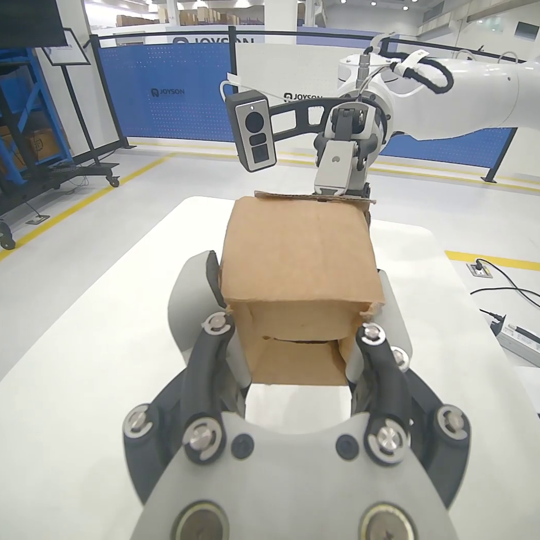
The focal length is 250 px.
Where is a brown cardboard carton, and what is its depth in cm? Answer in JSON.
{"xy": [300, 282], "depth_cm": 10.3}
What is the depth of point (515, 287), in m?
1.382
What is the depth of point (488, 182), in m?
2.707
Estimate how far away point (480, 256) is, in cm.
160.3
